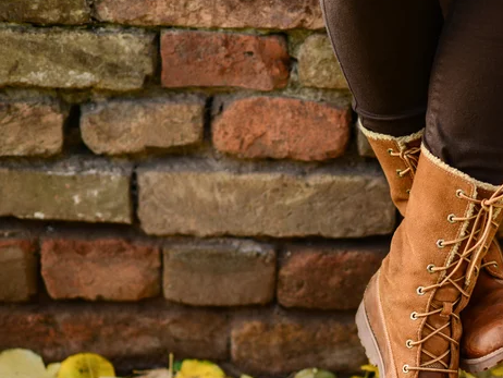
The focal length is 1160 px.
Need the farther of the red brick at pixel (x=282, y=129) and the boot lace at pixel (x=458, y=275) from the camera. -> That would be the red brick.
Need the farther of the weathered brick at pixel (x=262, y=202) and the brown leather boot at pixel (x=428, y=320) from the camera. -> That would be the weathered brick.
Need the farther of the spot at pixel (x=72, y=304) and the spot at pixel (x=403, y=82) from the camera. -> That would be the spot at pixel (x=72, y=304).
I'd like the distance from the camera to the spot at pixel (x=3, y=293). -> It's roughly 1.44 m from the lens.
What's the z-distance of the spot at pixel (x=107, y=179) from the camera? -> It's roughly 1.41 m from the lens.
